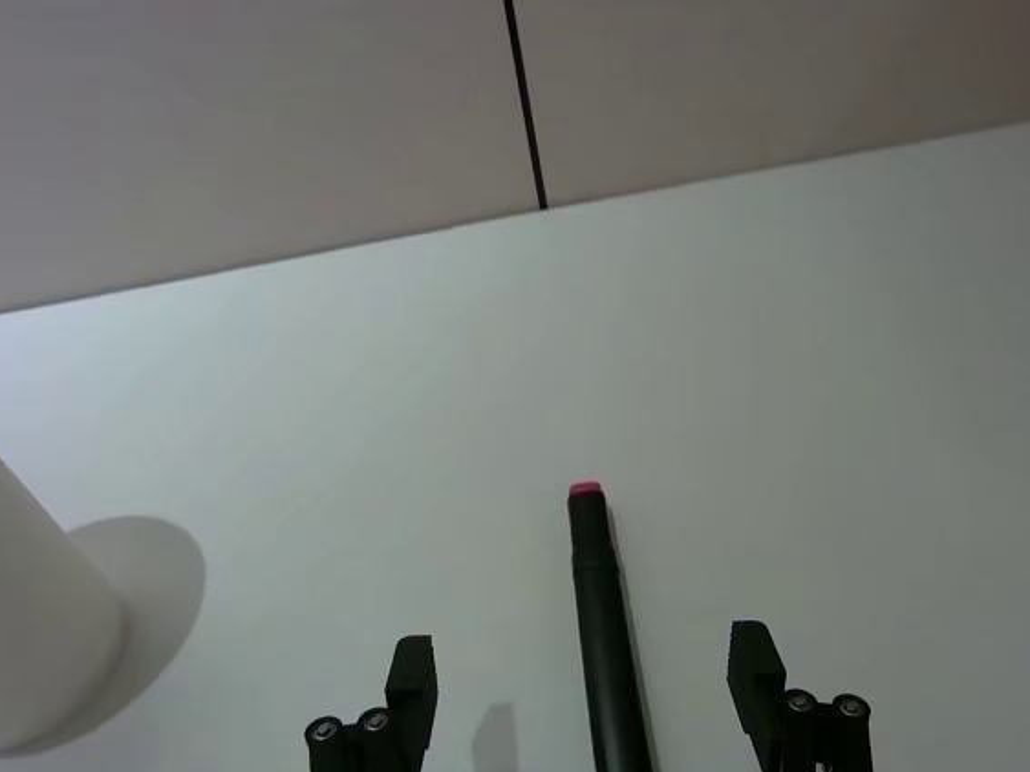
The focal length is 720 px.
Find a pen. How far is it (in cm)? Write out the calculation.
Position in the image: (595, 549)
Endpoints: (581, 644), (634, 638)
Size in pixels = √((634 − 581)² + (644 − 638)²) = 53 px
Actual size ≈ 1.6 cm
Distance from the camera = focal length × actual size / size in pixels = 720 × 1.6 / 53 = 21.7 cm
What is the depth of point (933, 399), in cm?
28.5
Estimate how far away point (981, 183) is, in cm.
37.1
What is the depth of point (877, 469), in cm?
26.7
